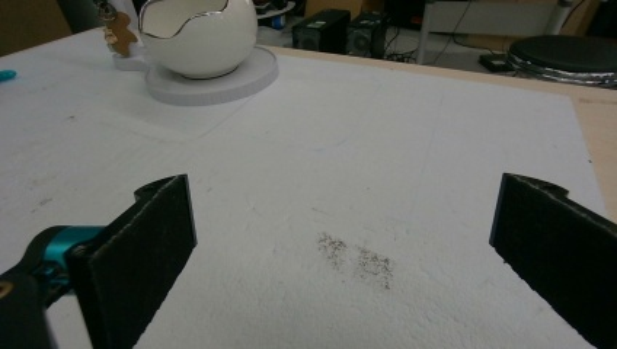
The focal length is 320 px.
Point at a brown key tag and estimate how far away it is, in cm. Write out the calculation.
Pixel: (121, 37)
Edge pixels: (105, 32), (129, 24)
Size in pixels = √((129 - 105)² + (32 - 24)²) = 25 px
Physical size ≈ 3.2 cm
Distance = focal length · physical size / size in pixels = 320 · 3.2 / 25 = 41.0 cm
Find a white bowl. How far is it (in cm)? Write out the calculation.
Pixel: (198, 32)
Edge pixels: (141, 39), (255, 39)
Size in pixels = 255 - 141 = 114 px
Physical size ≈ 12.2 cm
Distance = focal length · physical size / size in pixels = 320 · 12.2 / 114 = 34.2 cm
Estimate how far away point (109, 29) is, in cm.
42.2
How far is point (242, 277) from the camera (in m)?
0.188
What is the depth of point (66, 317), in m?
0.173
